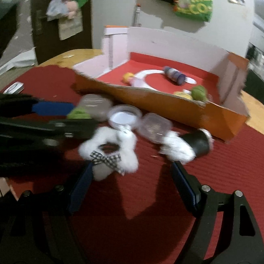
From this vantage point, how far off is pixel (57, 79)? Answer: 0.254 m
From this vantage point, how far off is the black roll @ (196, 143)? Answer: 0.121 m
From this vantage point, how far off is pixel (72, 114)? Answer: 0.133 m
